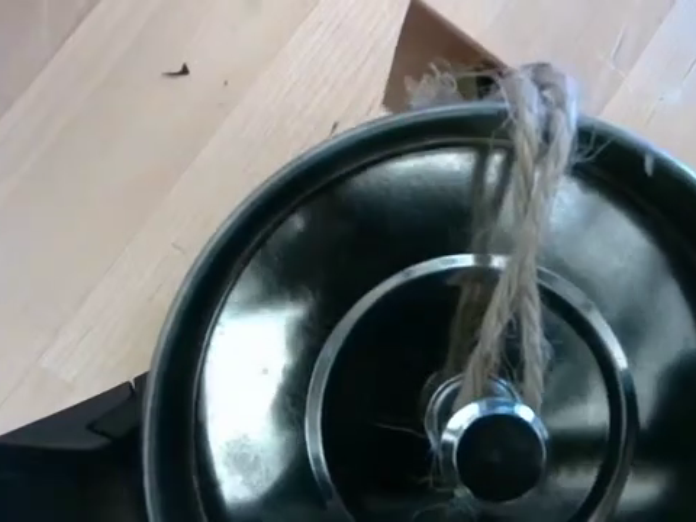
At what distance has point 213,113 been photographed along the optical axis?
5.53 inches

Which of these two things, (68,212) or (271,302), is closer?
(271,302)

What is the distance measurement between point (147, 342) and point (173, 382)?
0.07m

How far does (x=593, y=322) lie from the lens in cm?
7.9

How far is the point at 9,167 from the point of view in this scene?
136mm

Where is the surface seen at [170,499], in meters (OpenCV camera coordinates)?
(-0.026, 0.036, 0.071)

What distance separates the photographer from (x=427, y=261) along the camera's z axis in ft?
0.27

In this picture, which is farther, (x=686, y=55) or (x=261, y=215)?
(x=686, y=55)

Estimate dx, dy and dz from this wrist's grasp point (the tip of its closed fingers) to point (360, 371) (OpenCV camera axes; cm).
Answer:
(-1.6, -0.1, -2.7)

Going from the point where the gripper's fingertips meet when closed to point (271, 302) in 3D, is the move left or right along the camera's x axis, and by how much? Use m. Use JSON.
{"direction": "left", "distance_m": 0.031}

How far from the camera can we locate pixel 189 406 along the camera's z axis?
0.251ft

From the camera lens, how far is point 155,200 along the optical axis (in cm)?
13.9

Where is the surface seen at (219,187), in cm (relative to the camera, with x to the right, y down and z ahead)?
(-3.7, -2.1, 14.0)

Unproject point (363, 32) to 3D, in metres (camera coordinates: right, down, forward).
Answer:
(0.005, -0.070, 0.145)

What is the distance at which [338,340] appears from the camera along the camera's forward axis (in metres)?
0.08

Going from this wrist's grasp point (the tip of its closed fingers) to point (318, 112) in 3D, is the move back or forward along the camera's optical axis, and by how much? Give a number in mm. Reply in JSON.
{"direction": "forward", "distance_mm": 35}

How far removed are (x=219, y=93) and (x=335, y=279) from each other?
0.281ft

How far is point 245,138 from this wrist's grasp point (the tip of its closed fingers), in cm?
8.1

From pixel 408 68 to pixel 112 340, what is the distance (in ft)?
0.39

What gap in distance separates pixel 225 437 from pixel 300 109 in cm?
9.8

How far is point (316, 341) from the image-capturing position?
82mm

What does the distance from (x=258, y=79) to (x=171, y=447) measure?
0.11m

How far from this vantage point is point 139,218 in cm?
13.8

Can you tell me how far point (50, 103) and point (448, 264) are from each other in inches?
4.86

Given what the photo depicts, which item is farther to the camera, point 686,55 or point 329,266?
point 686,55
